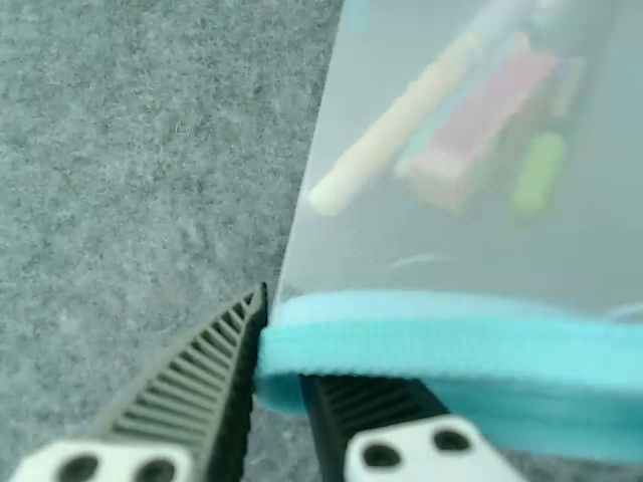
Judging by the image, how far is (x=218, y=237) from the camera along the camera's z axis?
179mm

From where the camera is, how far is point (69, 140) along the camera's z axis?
0.185m

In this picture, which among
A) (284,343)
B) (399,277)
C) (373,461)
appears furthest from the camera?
(399,277)

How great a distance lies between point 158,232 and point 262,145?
0.054 metres

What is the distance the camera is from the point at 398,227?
0.155 m

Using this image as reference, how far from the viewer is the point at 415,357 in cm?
8.6

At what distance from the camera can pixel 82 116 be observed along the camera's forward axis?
18.7 cm

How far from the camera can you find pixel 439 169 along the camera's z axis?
15.9 cm

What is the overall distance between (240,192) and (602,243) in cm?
13.2

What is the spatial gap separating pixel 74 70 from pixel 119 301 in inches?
3.86

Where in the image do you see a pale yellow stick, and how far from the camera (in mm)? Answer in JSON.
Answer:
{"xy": [396, 121], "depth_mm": 162}

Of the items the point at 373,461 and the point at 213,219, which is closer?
the point at 373,461

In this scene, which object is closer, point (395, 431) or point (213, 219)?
point (395, 431)

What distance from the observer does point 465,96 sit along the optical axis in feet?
0.538

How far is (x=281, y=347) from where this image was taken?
9.7cm

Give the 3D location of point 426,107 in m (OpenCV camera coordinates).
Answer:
(0.040, -0.047, 0.163)

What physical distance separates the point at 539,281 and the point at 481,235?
0.024m

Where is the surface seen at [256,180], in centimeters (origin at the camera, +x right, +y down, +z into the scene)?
(-2.3, -2.3, 18.2)
